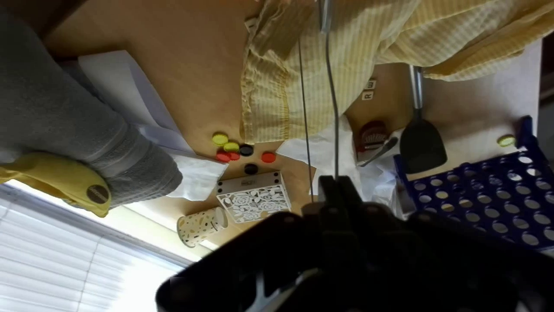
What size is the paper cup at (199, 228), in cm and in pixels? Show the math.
Physical span ~ 12.6 cm
Endpoints: (177, 234), (227, 221)
Span in pixels = sqrt((227 - 177)**2 + (234 - 221)**2) = 52 px
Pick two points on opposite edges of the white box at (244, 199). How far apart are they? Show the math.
Physical span ~ 15.7 cm
Endpoints: (220, 204), (286, 192)
Span in pixels = sqrt((286 - 220)**2 + (204 - 192)**2) = 67 px
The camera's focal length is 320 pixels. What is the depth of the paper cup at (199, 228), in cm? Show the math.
Depth = focal length * physical span / span in pixels = 320 * 12.6 / 52 = 77.5 cm
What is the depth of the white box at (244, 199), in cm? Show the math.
Depth = focal length * physical span / span in pixels = 320 * 15.7 / 67 = 75.0 cm
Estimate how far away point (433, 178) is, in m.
0.696
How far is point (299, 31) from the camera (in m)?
0.403
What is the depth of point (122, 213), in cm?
79.9
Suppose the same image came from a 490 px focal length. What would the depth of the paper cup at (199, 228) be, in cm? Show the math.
Depth = focal length * physical span / span in pixels = 490 * 12.6 / 52 = 118.7 cm
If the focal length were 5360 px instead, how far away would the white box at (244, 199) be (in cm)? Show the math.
Depth = focal length * physical span / span in pixels = 5360 * 15.7 / 67 = 1256.0 cm
